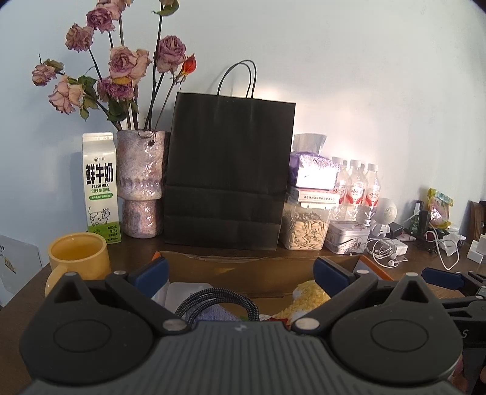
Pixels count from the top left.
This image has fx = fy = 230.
1. Reply with right or left: which side of the yellow mug is the black paper bag near (230, 147) on in the image?
right
2. If the black paper bag near (230, 147) stays put, which way does the milk carton near (98, 145) go to reach it, right or left?
right
3. Based on the photo, is the black paper bag near (230, 147) too wide to grip with fingers that open to 0.6 meters? (yes/no)
no
4. The black paper bag near (230, 147) stays put while the yellow mug is moved to it. Is that move closer to the camera or farther from the camera?
farther
5. For moving the yellow mug to the milk carton near (98, 145), state the direction in the image: up or down.
up
